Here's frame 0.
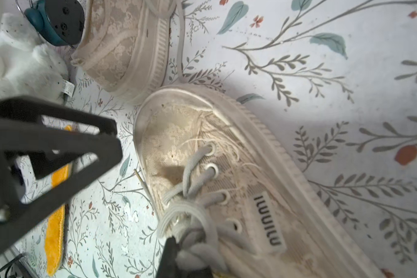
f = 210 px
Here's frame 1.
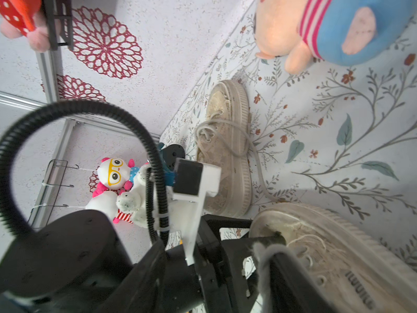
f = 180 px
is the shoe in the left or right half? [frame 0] Left
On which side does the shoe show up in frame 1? Right
